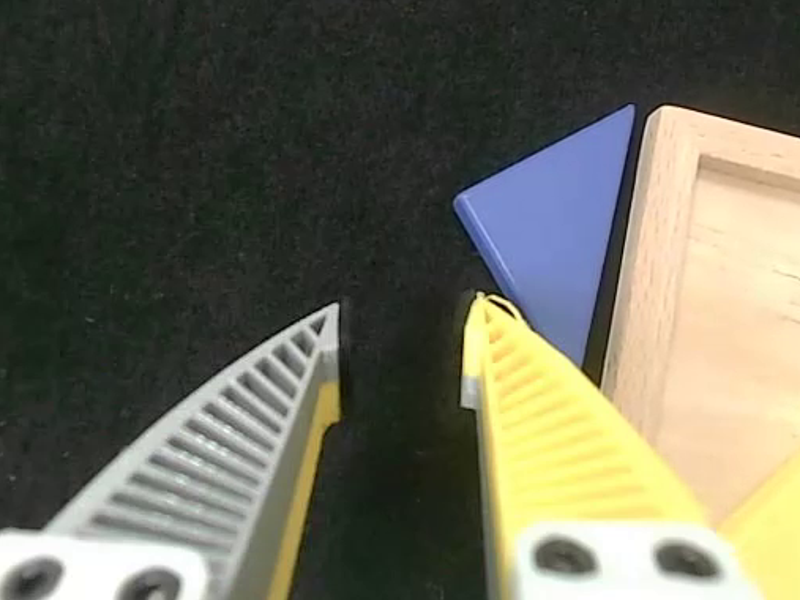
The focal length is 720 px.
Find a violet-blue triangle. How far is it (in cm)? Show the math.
Position in the image: (557, 226)
Edges: (453, 202), (609, 235)
Size in pixels = √((609 - 453)² + (235 - 202)²) = 159 px
Physical size ≈ 3.4 cm
Depth = focal length · physical size / size in pixels = 720 · 3.4 / 159 = 15.4 cm
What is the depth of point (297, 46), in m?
0.166
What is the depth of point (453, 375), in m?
0.152
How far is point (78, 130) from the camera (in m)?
0.157
